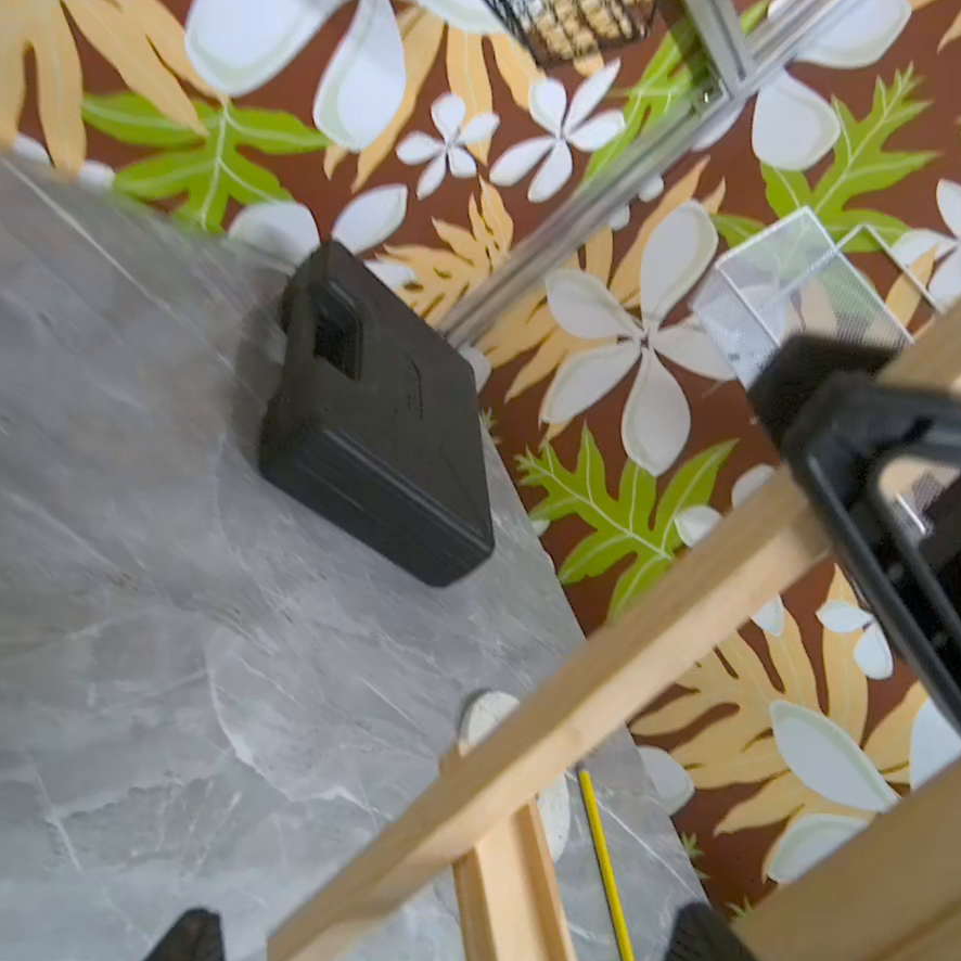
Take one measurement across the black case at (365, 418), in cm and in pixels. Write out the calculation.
Physical size ≈ 20.4 cm
Edge pixels: (287, 344), (492, 540)
Size in pixels = √((492 − 287)² + (540 − 344)²) = 284 px
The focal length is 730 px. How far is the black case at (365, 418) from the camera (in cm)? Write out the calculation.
Distance from the camera = focal length × physical size / size in pixels = 730 × 20.4 / 284 = 52.4 cm
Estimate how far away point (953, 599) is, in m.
0.150
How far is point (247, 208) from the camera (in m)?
0.628
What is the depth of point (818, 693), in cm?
68.8
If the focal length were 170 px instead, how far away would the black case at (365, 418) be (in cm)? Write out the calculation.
Distance from the camera = focal length × physical size / size in pixels = 170 × 20.4 / 284 = 12.2 cm
